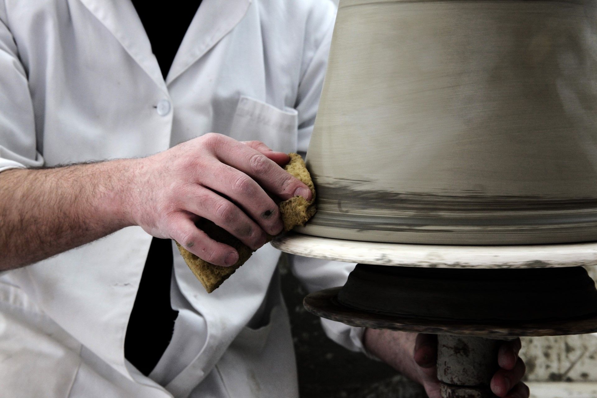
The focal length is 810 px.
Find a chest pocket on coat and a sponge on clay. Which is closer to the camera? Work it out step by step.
Chest pocket on coat: pixel (266, 125), depth ≈ 99.9 cm
Sponge on clay: pixel (289, 219), depth ≈ 64.7 cm
Compare the depths: 64.7 < 99.9
Answer: sponge on clay
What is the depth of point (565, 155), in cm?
59.8
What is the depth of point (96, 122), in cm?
91.5
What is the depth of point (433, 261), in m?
0.573
